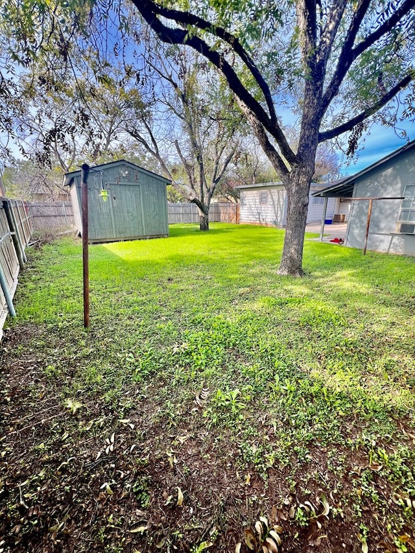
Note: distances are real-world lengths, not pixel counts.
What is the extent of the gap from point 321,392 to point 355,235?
8.75m

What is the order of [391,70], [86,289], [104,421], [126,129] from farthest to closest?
[126,129]
[391,70]
[86,289]
[104,421]

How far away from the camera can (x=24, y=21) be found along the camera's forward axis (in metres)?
2.66

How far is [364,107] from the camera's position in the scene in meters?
5.54

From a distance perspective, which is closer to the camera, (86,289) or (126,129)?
(86,289)

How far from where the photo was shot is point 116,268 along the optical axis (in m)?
6.04

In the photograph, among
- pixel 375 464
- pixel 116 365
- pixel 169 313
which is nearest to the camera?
pixel 375 464

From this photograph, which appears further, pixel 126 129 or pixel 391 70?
pixel 126 129

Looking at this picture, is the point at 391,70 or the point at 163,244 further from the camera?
the point at 163,244

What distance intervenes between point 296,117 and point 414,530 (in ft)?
29.8

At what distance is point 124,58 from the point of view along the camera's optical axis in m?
3.33

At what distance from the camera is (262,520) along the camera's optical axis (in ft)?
4.03

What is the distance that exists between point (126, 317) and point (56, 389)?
4.62 ft

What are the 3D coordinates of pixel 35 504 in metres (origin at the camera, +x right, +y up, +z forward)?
(-0.93, -1.23, 1.28)

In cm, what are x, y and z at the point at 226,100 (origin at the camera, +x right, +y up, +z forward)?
(60, 547, 738)

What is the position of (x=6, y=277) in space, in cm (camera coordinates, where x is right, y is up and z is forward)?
(-315, -2, 373)

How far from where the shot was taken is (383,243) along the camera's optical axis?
814cm

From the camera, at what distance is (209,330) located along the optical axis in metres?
3.07

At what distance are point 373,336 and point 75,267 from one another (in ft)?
20.7

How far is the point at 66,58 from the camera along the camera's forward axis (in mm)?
2826

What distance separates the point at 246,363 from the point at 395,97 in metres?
6.56

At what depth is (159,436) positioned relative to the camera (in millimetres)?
1688

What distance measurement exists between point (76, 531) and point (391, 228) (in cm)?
992
